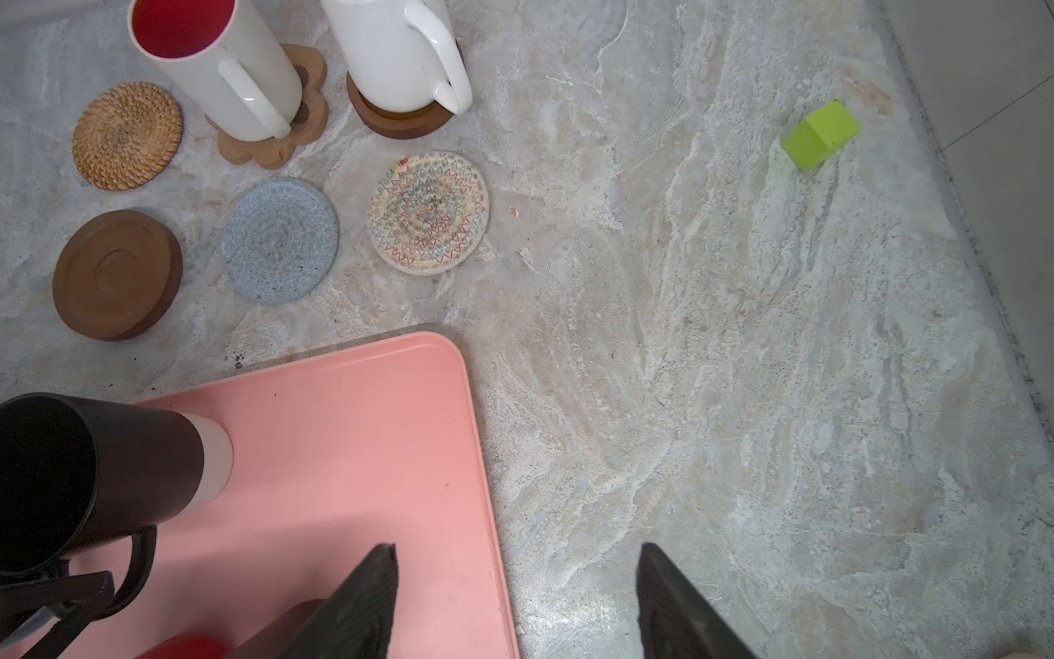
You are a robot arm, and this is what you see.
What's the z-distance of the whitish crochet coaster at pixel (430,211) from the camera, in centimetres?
Around 31.6 centimetres
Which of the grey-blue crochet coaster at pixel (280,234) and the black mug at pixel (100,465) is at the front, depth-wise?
The black mug
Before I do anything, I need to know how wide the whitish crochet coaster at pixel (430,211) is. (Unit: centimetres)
Around 10.3 centimetres
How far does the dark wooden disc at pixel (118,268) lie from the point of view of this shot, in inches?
Around 12.9 inches
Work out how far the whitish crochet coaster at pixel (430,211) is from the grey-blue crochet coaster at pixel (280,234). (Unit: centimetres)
Around 13.3 centimetres
